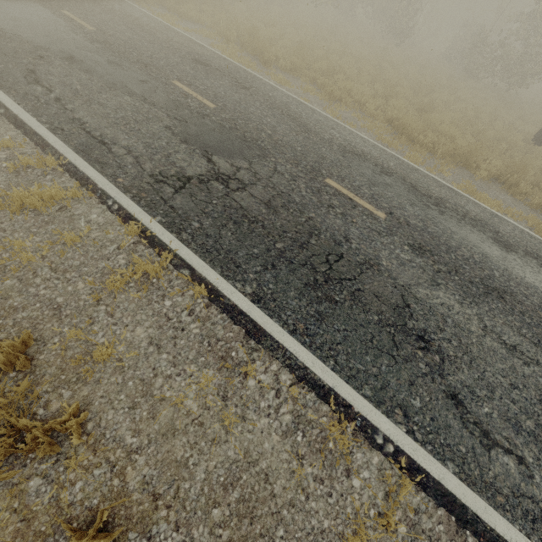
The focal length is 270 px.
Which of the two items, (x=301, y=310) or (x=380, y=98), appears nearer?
(x=301, y=310)

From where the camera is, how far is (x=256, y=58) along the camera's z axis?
11234 millimetres

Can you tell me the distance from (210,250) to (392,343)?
2.95 meters

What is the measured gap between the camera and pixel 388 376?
138 inches

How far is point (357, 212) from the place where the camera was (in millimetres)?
5508

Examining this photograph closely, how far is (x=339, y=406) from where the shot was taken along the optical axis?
10.5 feet

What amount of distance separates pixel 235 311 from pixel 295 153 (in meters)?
4.41

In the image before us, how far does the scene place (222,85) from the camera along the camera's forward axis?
7.86 m

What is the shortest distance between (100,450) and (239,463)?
1.31 metres

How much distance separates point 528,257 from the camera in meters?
6.17

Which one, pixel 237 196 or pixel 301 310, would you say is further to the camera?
pixel 237 196

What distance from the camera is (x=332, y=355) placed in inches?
138

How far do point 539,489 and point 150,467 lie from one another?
4.28m

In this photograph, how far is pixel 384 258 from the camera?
15.8 ft

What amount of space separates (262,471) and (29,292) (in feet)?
11.0

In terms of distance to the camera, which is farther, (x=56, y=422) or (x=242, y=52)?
(x=242, y=52)

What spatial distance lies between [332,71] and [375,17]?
17480 mm

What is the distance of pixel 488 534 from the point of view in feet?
9.10

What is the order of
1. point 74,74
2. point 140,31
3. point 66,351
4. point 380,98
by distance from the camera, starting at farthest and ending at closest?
1. point 380,98
2. point 140,31
3. point 74,74
4. point 66,351

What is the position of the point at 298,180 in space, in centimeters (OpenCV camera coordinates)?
(58, -189, 569)

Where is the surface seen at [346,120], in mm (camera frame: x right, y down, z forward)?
(2616, -5187, 9352)

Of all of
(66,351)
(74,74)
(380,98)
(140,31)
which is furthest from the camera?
(380,98)

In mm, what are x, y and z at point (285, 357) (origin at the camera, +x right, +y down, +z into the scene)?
(187, 1095, 3418)
